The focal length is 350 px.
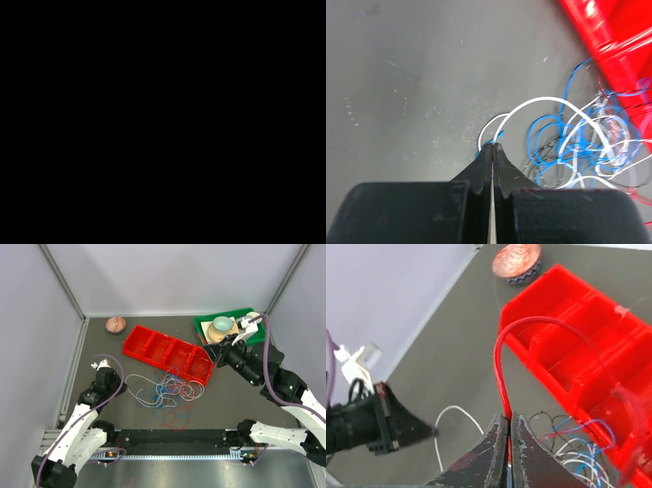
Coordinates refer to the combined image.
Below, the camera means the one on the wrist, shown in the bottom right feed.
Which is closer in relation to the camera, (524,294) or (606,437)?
(606,437)

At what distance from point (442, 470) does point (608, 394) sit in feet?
1.068

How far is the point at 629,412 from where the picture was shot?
53.6 cm

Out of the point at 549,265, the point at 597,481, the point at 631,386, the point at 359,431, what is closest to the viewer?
the point at 359,431

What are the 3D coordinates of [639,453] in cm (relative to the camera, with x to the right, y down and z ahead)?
(20.1, 11.7, 44.9)

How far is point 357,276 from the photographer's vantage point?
82.5 centimetres

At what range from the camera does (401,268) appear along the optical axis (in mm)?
902

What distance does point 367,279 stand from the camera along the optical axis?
2.766 ft

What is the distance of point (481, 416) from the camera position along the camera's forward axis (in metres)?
0.669

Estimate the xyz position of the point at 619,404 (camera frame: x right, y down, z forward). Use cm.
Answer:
(21.1, 6.2, 55.2)

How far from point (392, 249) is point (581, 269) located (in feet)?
1.485

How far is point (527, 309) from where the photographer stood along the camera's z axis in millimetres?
705

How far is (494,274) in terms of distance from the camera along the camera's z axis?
888 millimetres

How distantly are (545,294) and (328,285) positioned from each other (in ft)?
1.523

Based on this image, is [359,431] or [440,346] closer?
[359,431]

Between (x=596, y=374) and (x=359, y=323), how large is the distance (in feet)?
1.929

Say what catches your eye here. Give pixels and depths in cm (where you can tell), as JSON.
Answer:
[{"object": "red cable", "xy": [528, 320]}, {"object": "tray", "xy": [591, 325], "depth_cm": 62.1}]

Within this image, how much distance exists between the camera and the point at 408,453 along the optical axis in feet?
2.306
